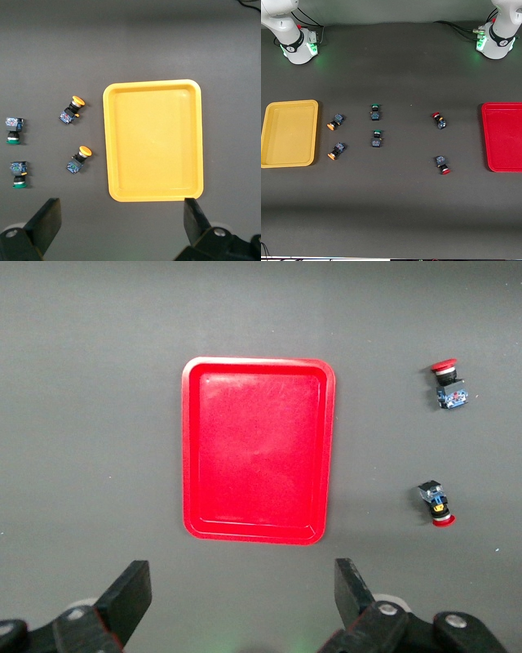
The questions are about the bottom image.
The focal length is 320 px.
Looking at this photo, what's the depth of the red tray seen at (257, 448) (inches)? I'd say 23.2 in.
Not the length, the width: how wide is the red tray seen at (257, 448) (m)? I'd put it at 0.267 m.
